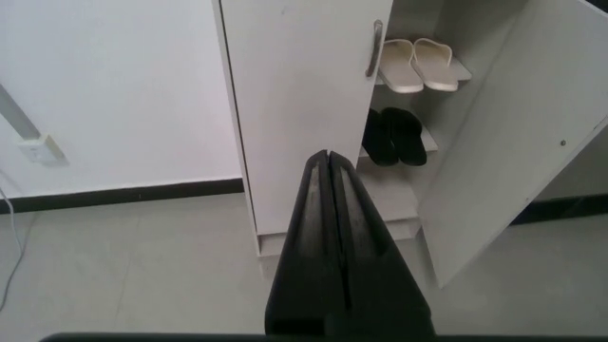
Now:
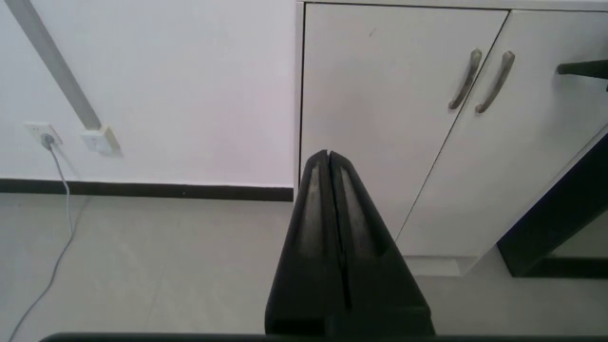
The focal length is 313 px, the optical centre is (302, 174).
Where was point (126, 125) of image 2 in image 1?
[68, 132]
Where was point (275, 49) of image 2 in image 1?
[209, 41]
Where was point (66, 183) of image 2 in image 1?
[8, 201]
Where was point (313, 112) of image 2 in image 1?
[242, 91]
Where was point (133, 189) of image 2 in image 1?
[85, 199]
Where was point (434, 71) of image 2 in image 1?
[345, 42]
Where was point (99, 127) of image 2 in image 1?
[38, 136]
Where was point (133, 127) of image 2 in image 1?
[75, 133]
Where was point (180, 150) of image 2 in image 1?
[128, 152]
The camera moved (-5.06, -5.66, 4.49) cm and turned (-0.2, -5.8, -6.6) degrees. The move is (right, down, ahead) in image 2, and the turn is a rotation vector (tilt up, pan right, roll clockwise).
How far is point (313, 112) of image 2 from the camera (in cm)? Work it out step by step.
Same point in image 1: (242, 91)
Lens distortion: small
Corrected for the turn = (242, 91) rotated by (0.2, 5.8, 6.6) degrees = (284, 86)
Shift in x = 284 − 313 = -29 px
Pixels from centre = 284 − 302 = -18 px
Depth = (focal length × move right − pixels from centre × move ahead) / shift = (313 × (-5.06) − (-18) × 4.49) / (-29) = (-1583.78 − (-80.82)) / (-29) = -1502.96 / (-29) = 51.8 cm
